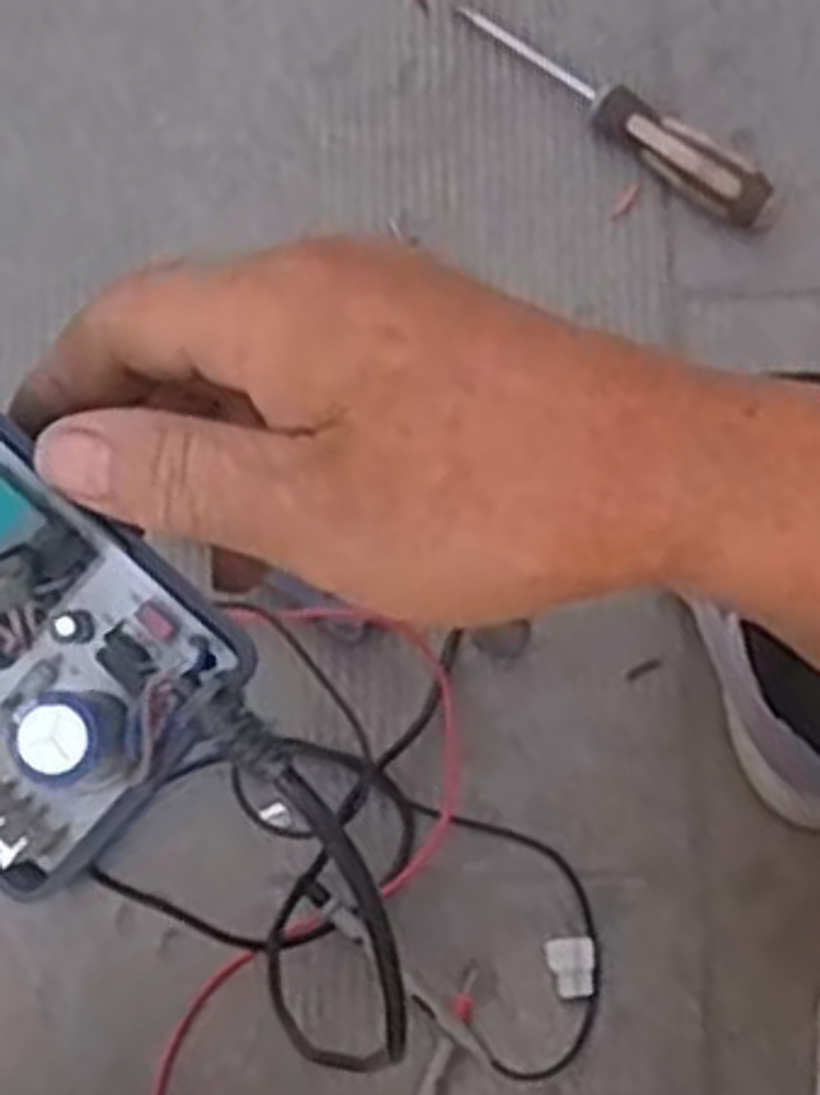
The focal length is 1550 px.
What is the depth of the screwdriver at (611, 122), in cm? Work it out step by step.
Edge pixels: (454, 17), (770, 211)
Physical span parallel to the image plane ≈ 20.1 cm
Apparent span = √((770 − 454)² + (211 − 17)²) = 371 px
Depth = focal length × physical span / apparent span = 1550 × 20.1 / 371 = 84.0 cm
